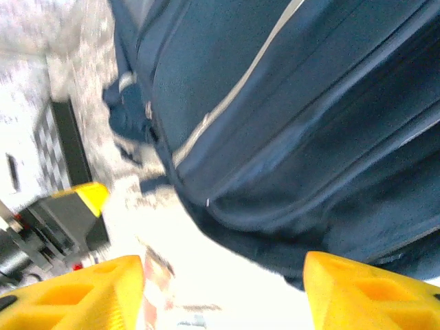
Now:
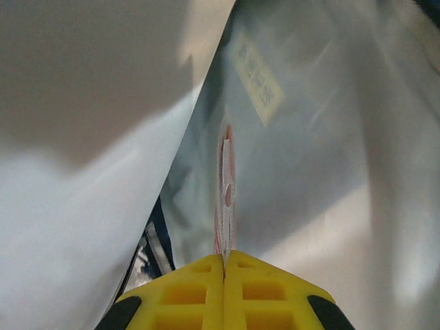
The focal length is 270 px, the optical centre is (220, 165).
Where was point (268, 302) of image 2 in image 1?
on the gripper
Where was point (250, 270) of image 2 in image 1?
on the gripper
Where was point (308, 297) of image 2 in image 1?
on the gripper
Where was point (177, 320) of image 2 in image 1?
on the gripper
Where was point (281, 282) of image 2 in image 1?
on the gripper
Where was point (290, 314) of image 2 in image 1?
on the gripper
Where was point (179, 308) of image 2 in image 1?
on the gripper
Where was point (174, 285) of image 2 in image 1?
on the gripper
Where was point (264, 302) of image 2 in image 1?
on the gripper
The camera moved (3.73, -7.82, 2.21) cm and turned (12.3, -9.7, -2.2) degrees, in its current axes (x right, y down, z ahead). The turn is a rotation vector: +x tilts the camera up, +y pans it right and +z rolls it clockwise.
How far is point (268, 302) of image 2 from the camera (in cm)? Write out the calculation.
Match in image 1: it moves with the camera, so can't triangulate
Depth ≈ 6.1 cm
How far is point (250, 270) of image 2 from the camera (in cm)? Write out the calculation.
Match in image 1: it moves with the camera, so can't triangulate
Depth ≈ 7.7 cm
